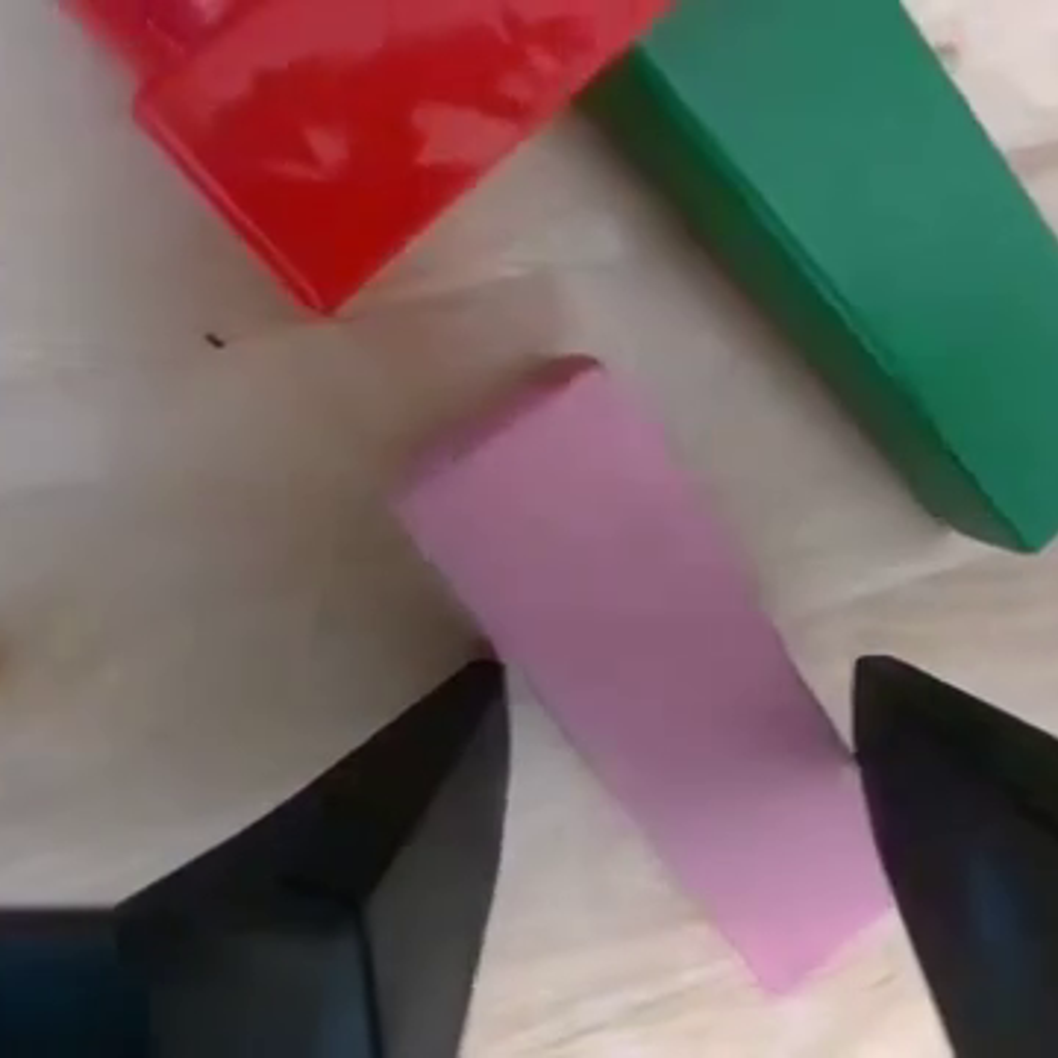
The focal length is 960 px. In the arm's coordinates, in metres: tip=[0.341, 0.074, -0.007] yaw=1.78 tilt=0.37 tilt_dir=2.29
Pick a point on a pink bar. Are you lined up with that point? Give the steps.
Pink bar: at (639, 668)
Going straight down, the gripper lands at: (669, 695)
Offset right in the picture ≈ -0.008 m
Offset up in the picture ≈ 0.007 m
Picture right, in the arm's axes = (cos(yaw), sin(yaw)) = (cos(1.78), sin(1.78)) = (-0.208, 0.978)
Picture up, in the arm's axes = (-sin(yaw), cos(yaw)) = (-0.978, -0.208)
Move = offset right × picture right + offset up × picture up = -0.008 × (-0.208, 0.978) + 0.007 × (-0.978, -0.208) = (-0.005, -0.009) m
New position = tip + move = (0.341, 0.074) + (-0.005, -0.009) = (0.336, 0.065) m
Distance to move = √((-0.005)² + (-0.009)²) = 0.010 m
Lined up (within 0.02 m)? 0.010 < 0.02, so yes
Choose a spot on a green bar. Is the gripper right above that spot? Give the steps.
Green bar: at (862, 260)
Going straight down, the gripper lands at: (669, 695)
Offset right in the picture ≈ 0.011 m
Offset up in the picture ≈ 0.047 m
Picture right, in the arm's axes = (cos(yaw), sin(yaw)) = (cos(1.78), sin(1.78)) = (-0.208, 0.978)
Picture up, in the arm's axes = (-sin(yaw), cos(yaw)) = (-0.978, -0.208)
Move = offset right × picture right + offset up × picture up = 0.011 × (-0.208, 0.978) + 0.047 × (-0.978, -0.208) = (-0.048, 0.001) m
New position = tip + move = (0.341, 0.074) + (-0.048, 0.001) = (0.293, 0.075) m
Distance to move = √((-0.048)² + 0.001²) = 0.048 m
Lined up (within 0.02 m)? 0.048 ≥ 0.02, so no
